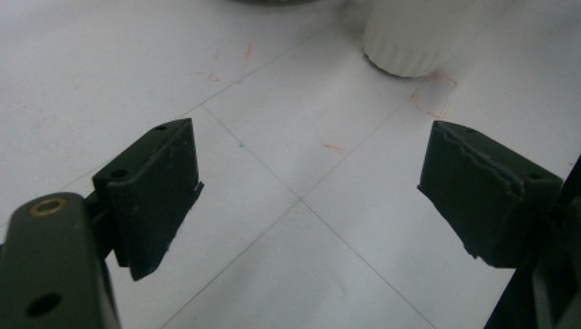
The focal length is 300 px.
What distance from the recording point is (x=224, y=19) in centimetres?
24.1

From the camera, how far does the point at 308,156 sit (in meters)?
0.183

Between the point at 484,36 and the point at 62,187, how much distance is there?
33.4 cm

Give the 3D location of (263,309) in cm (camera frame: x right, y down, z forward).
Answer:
(-1.3, 6.7, 13.8)

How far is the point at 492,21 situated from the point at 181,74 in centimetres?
27.8

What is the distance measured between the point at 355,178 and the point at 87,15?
0.782ft

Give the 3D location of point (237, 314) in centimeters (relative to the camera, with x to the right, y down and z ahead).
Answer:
(-2.4, 6.9, 13.6)

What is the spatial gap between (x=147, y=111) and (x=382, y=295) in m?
0.174

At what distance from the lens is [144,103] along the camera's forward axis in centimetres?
19.2

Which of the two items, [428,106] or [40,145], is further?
[428,106]

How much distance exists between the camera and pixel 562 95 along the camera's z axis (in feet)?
0.756

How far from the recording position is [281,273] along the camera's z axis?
0.147 m

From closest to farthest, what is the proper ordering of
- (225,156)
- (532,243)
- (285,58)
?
(532,243)
(225,156)
(285,58)

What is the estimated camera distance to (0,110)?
0.179m

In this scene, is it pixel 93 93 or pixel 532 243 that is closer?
pixel 532 243

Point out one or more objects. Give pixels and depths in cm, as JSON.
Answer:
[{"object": "white cup", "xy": [413, 36], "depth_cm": 19.0}]

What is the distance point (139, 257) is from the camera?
7.7cm

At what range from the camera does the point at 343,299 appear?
0.144 meters
